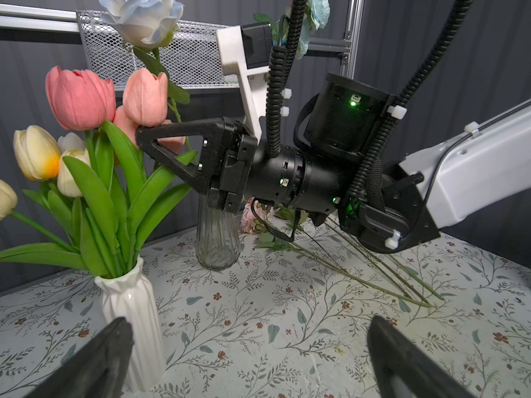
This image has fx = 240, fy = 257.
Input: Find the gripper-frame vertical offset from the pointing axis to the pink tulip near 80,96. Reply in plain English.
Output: Go 2.5 inches up.
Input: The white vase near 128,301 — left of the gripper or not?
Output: yes
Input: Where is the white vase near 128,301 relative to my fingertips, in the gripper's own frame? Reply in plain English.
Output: Move the gripper 5.3 inches left, 5.6 inches down and 5.1 inches forward.
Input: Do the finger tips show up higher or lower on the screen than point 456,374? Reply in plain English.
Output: In the photo, the finger tips appear higher than point 456,374.
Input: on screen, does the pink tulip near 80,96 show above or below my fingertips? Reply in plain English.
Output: The pink tulip near 80,96 appears above the fingertips in the 2D image.
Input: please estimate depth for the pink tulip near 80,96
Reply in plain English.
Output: 7.7 inches.
